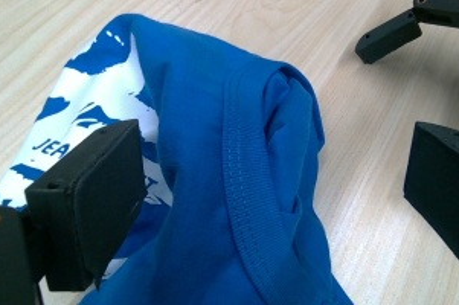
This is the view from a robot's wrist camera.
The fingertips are 75 millimetres off the table.
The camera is 177 millimetres above the table.
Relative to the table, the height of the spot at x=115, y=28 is 37 millimetres.
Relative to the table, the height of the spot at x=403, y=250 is 0 millimetres.
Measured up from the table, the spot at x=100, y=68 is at 31 millimetres.
